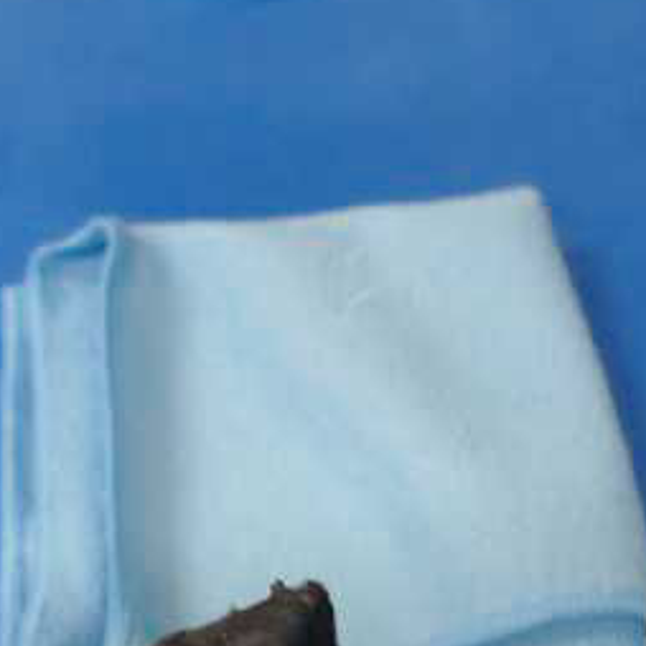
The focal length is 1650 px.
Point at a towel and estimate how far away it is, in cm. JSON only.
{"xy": [357, 403], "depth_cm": 39.4}
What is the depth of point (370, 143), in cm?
48.5
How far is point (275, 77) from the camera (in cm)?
50.8
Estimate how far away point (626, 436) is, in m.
0.405
